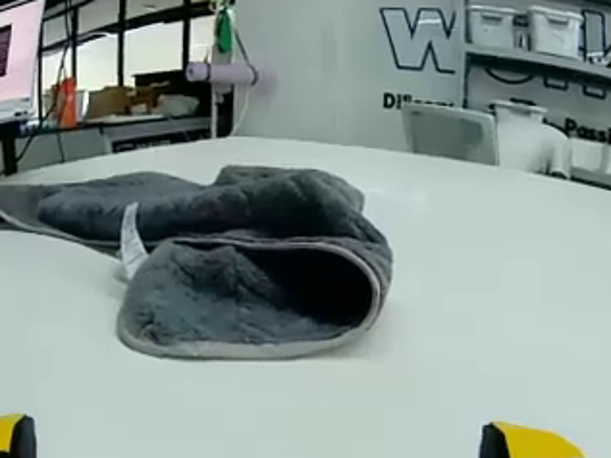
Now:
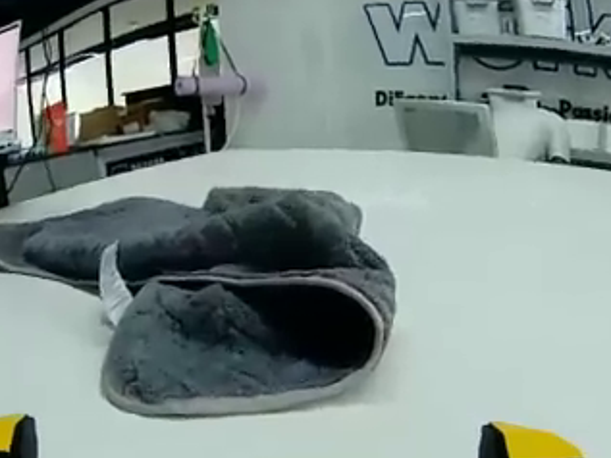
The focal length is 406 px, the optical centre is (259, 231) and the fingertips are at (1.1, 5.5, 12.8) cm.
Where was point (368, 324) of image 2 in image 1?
[366, 287]
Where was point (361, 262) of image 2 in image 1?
[363, 236]
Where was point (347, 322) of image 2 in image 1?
[348, 285]
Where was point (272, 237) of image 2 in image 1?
[284, 207]
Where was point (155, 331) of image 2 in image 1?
[170, 284]
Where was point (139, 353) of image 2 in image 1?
[156, 300]
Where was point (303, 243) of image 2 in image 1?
[312, 214]
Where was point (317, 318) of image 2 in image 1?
[321, 280]
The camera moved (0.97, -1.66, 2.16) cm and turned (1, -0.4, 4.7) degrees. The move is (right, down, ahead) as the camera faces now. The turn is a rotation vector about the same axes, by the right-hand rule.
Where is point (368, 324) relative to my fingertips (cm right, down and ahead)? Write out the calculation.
Match in image 1: (366, 287)
Lens distortion: small
With the camera's turn undone = (366, 287) rotated by (-1, 0.4, -4.7) degrees = (374, 285)
Shift in y = 285 - 324 = -39 px
Pixels from centre = 285 - 231 = 54 px
Depth = (focal length × move down - pixels from centre × move ahead) / shift = (406 × (-1.66) - 54 × 2.16) / (-39) = (-673.96 - 116.64) / (-39) = -790.6 / (-39) = 20.3 cm
Right of the camera ≈ 5.7 cm
Down from the camera ≈ 4.8 cm
From the fingertips = (right, down, depth) - fingertips = (5.7, 4.8, 20.3) - (1.1, 5.5, 12.8) = (4.6, -0.7, 7.5) cm
Is that point where the fingertips would close? no
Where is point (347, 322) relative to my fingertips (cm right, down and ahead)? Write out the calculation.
Match in image 1: (348, 285)
Lens distortion: small
With the camera's turn undone = (348, 285) rotated by (-1, 0.4, -4.7) degrees = (356, 285)
Shift in y = 285 - 322 = -37 px
Pixels from centre = 285 - 231 = 54 px
Depth = (focal length × move down - pixels from centre × move ahead) / shift = (406 × (-1.66) - 54 × 2.16) / (-37) = (-673.96 - 116.64) / (-37) = -790.6 / (-37) = 21.4 cm
Right of the camera ≈ 4.8 cm
Down from the camera ≈ 4.9 cm
From the fingertips = (right, down, depth) - fingertips = (4.8, 4.9, 21.4) - (1.1, 5.5, 12.8) = (3.7, -0.6, 8.6) cm
Is that point where the fingertips would close? no
